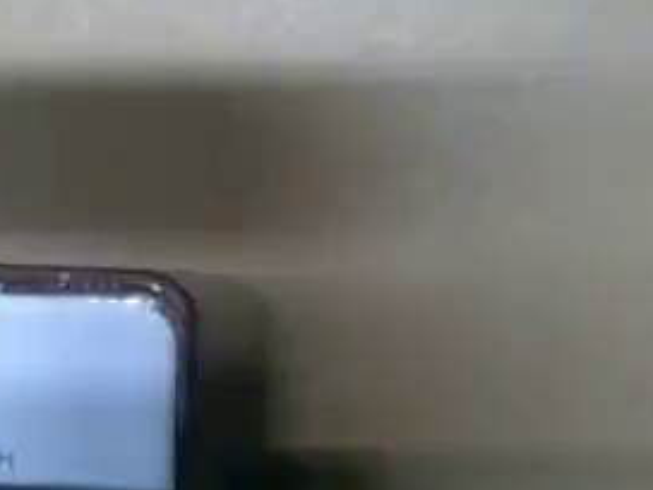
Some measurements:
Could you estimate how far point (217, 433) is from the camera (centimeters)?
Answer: 17.0 cm.
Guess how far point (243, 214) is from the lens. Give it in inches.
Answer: 6.3 in.
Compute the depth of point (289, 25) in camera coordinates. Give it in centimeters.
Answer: 15.3 cm.
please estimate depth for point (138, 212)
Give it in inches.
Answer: 6.2 in.
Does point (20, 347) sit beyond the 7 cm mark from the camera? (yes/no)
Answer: Yes.
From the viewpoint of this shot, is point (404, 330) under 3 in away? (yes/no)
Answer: No.
